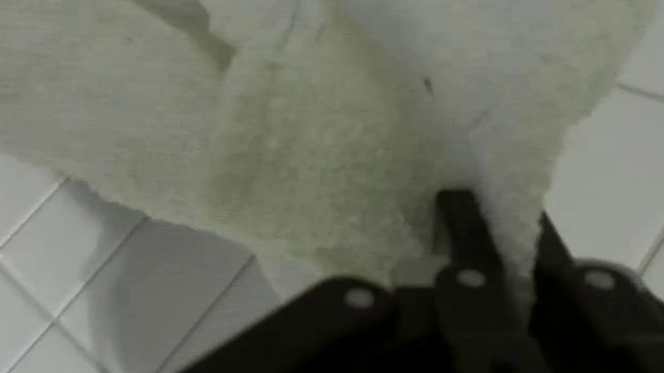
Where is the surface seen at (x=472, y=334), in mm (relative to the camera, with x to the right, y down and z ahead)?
(19, 20, 104)

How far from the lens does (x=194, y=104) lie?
0.543 ft

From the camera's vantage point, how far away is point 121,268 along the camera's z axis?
1.261 ft

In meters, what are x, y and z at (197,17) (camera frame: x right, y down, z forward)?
(-0.030, -0.038, 0.175)

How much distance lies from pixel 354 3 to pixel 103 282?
0.26m

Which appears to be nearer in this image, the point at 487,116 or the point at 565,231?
the point at 487,116

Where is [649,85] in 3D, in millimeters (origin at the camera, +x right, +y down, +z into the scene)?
(131, -42, 316)

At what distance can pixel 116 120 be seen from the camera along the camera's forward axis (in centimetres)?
16.5

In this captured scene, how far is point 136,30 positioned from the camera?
16.8 cm

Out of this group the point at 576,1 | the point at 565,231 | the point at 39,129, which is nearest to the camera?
the point at 576,1

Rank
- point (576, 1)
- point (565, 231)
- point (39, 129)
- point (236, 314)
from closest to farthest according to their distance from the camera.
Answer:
point (576, 1), point (39, 129), point (565, 231), point (236, 314)

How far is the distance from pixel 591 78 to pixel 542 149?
1.6 centimetres

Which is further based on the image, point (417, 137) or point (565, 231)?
point (565, 231)

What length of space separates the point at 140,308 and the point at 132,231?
48 millimetres

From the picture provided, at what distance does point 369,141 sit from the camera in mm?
162

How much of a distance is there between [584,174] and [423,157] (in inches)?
6.51

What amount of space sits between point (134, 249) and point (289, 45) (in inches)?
9.85

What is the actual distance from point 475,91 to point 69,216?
1.060 feet

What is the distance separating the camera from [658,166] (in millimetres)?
294

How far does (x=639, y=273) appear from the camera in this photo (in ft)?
0.90

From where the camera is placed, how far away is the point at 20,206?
1.459ft

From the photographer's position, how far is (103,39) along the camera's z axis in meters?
0.17

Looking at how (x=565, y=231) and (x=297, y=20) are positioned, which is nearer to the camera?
(x=297, y=20)
